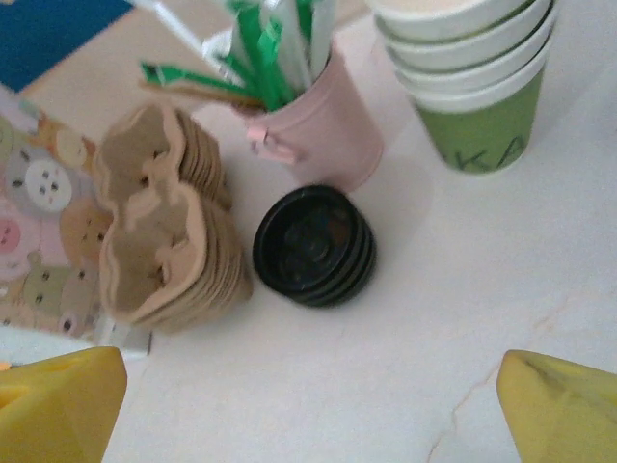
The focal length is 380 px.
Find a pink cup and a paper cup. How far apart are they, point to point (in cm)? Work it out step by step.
Pink cup: pixel (326, 137), depth ~ 28.5 cm
Paper cup: pixel (474, 50), depth ~ 18.1 cm
Gap in the image plane ~ 6.8 cm
Depth gap = 28.5 - 18.1 = 10.4 cm
Straight-line distance = sqrt(gap in the image plane**2 + depth gap**2) = sqrt(6.8**2 + 10.4**2) = 12.4 cm
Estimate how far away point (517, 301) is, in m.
0.245
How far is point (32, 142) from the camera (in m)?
0.322
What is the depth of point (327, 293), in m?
0.264
